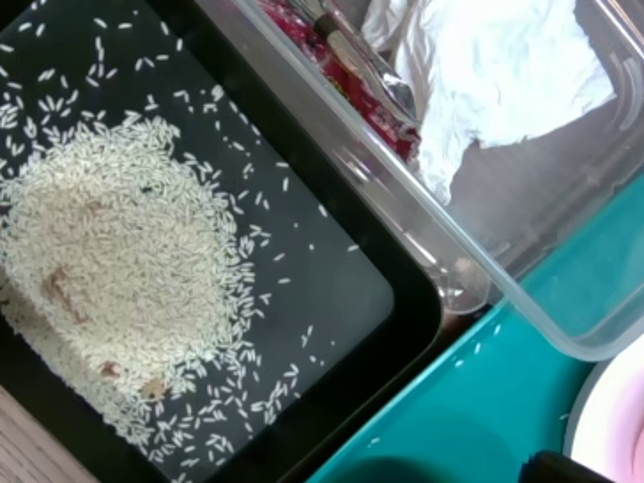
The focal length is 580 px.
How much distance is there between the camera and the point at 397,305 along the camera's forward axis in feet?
1.09

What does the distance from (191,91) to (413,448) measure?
0.779 ft

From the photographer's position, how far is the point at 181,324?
305 mm

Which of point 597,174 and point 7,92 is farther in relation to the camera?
point 597,174

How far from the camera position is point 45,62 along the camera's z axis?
28.3 centimetres

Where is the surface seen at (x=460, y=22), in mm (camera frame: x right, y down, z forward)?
(66, -106, 294)

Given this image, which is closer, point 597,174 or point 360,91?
point 360,91

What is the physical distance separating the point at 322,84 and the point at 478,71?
0.284 feet

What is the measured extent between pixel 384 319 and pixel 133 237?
0.484ft

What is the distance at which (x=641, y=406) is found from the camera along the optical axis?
353mm

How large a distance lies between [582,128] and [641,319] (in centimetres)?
11.1

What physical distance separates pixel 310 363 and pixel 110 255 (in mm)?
126

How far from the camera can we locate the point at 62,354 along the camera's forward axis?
292mm

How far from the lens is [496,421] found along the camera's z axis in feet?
1.15

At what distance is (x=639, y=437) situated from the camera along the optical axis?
1.157 ft

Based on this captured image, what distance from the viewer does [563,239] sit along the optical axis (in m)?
0.34

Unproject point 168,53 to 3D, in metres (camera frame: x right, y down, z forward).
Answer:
(-0.080, -0.098, 0.297)

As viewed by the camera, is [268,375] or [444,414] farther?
[444,414]

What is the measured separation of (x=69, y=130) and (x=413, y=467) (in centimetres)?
27.0

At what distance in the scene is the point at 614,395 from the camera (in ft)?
1.15

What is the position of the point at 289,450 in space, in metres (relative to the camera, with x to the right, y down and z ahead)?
(-0.018, 0.115, 0.311)
